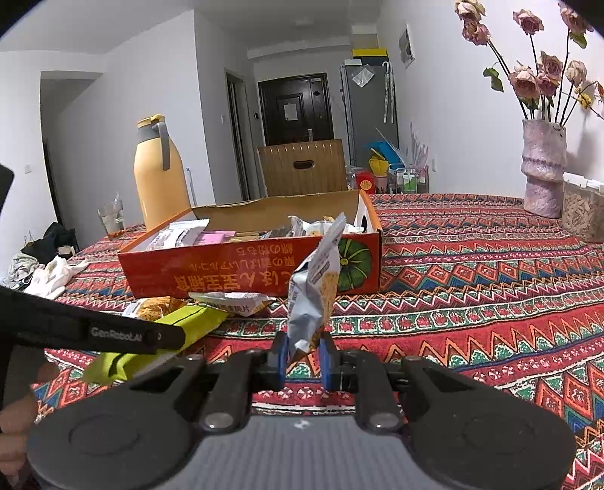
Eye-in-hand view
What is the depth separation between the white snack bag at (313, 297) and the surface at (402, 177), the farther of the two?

The surface at (402, 177) sits 1.73 m further back.

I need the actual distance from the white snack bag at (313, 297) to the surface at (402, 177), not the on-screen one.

Somewhere around 1.99 m.

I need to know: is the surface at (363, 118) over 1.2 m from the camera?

Yes

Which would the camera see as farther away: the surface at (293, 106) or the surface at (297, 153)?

The farther one is the surface at (293, 106).

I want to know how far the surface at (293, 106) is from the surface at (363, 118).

Estimated: 2.08 m.

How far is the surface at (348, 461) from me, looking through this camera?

It's roughly 0.04 m from the lens.

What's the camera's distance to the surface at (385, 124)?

2.65 m.

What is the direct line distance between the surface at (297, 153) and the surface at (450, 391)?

~1.27 m

